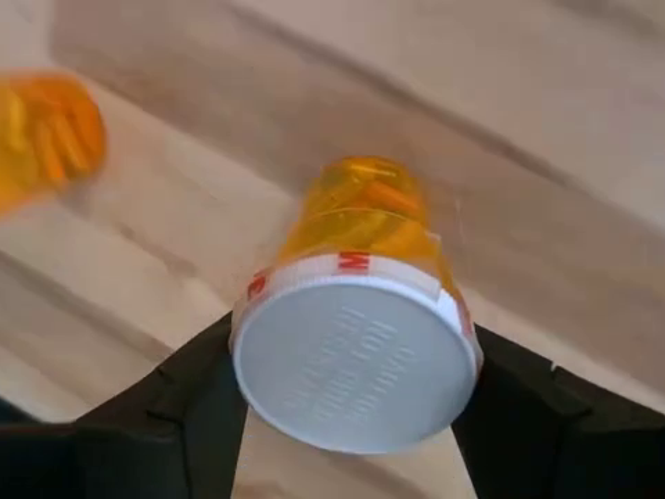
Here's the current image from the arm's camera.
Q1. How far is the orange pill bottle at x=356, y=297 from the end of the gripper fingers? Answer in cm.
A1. 3.8 cm

